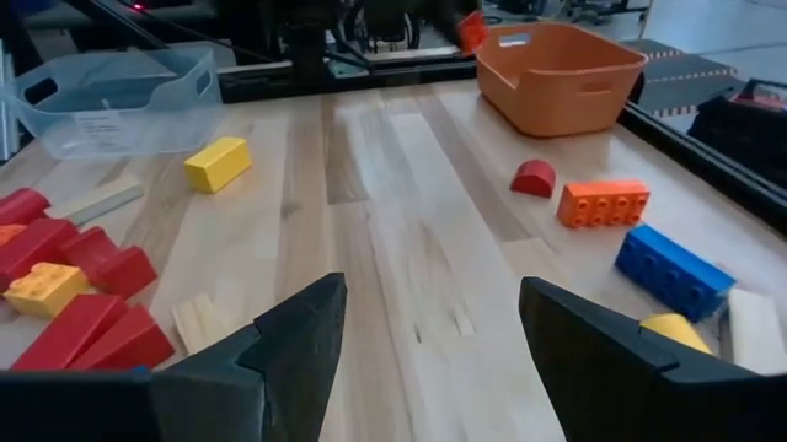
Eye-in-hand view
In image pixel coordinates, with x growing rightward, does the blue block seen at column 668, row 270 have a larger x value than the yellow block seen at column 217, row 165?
Yes
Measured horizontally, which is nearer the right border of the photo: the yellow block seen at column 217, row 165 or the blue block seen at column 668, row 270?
The blue block
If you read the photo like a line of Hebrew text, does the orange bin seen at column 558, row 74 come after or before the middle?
Before
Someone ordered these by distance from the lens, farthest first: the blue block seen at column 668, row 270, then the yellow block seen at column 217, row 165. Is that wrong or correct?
Wrong
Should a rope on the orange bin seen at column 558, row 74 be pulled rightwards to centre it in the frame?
No
